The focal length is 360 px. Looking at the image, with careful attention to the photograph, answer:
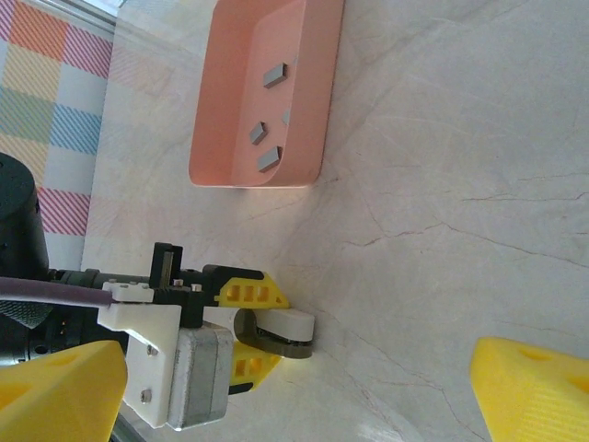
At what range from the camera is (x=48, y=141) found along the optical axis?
71.8 cm

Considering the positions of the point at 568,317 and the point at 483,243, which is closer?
the point at 568,317

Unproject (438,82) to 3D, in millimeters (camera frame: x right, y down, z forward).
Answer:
(86, -81, 208)

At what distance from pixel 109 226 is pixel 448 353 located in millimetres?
576

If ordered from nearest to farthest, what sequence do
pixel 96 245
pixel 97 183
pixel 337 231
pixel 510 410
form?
pixel 510 410 → pixel 337 231 → pixel 96 245 → pixel 97 183

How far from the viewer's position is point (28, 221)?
15.8 centimetres

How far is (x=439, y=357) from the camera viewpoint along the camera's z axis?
0.188 meters

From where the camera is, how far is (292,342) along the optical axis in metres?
0.242

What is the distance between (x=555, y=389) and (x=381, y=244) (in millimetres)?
159

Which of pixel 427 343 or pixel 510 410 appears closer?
pixel 510 410

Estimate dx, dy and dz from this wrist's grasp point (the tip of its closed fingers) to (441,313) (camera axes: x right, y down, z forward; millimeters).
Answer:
(78, 13, 97)

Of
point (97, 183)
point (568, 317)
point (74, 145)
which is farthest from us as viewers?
point (74, 145)

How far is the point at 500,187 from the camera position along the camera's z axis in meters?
0.177

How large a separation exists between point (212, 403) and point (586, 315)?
163 mm

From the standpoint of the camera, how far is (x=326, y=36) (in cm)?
25.5

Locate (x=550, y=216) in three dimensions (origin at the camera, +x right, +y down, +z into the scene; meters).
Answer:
(0.117, -0.002, 0.160)

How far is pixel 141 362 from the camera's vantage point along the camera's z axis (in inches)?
6.47

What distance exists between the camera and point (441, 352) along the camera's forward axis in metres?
0.187

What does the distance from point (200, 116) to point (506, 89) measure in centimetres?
24.3

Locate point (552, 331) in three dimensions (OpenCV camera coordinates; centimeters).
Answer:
(11.3, 4.7, 15.4)

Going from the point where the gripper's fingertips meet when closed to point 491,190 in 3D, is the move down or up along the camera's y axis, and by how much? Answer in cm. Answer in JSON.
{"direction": "up", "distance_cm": 5.1}

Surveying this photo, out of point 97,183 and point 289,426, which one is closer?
point 289,426

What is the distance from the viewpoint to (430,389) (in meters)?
0.189

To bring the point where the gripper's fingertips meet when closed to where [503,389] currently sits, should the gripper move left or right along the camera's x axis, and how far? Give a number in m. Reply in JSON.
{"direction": "right", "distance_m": 0.046}

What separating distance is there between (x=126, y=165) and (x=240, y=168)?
32.8 cm

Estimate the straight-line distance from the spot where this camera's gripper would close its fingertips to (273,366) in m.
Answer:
0.171

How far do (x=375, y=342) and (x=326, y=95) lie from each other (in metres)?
0.171
